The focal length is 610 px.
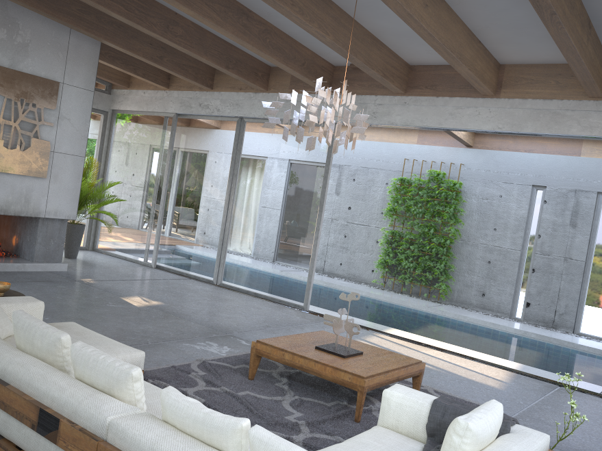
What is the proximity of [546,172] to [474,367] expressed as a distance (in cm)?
539

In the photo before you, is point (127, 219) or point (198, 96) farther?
point (127, 219)

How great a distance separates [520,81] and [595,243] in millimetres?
4696

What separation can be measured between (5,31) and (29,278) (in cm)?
320

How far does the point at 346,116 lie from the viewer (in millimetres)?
4272

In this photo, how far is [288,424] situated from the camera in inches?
164

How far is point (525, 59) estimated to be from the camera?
6868 mm

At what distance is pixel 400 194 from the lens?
40.6 ft

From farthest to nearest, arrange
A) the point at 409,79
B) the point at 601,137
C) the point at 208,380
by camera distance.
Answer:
the point at 409,79 → the point at 601,137 → the point at 208,380

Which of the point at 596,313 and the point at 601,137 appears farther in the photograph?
the point at 596,313

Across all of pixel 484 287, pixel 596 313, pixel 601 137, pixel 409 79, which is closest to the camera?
pixel 601 137

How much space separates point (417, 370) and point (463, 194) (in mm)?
7226

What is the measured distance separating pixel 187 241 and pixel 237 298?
1.91 metres

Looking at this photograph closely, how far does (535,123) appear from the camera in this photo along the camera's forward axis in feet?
22.7

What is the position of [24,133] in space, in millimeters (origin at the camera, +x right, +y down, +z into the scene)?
(-3709, -1230, 8117)

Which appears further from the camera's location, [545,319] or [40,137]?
[545,319]

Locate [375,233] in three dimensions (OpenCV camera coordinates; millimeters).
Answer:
(1581, 159, 12886)

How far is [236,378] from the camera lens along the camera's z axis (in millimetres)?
5087

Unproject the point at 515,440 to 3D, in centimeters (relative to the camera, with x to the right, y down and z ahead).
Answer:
(109, 109, 310)

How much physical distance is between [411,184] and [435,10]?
6873 millimetres

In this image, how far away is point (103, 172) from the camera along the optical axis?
11649mm

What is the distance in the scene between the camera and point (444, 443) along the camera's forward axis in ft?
9.57

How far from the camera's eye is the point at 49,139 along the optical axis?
27.7 ft
